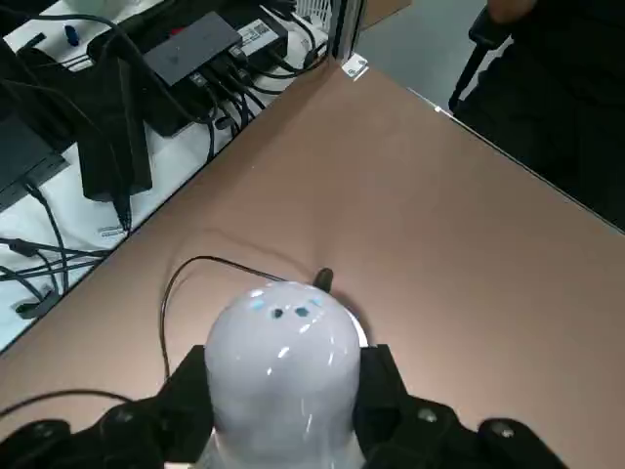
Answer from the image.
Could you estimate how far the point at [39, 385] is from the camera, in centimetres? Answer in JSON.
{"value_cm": 43.3}

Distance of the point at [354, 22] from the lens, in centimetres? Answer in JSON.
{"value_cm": 57.9}

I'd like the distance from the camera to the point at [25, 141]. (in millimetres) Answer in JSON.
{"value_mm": 509}

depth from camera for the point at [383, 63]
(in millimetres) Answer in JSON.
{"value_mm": 1638}

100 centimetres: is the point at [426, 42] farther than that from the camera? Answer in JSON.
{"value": true}

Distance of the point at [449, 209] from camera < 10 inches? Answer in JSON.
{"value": false}

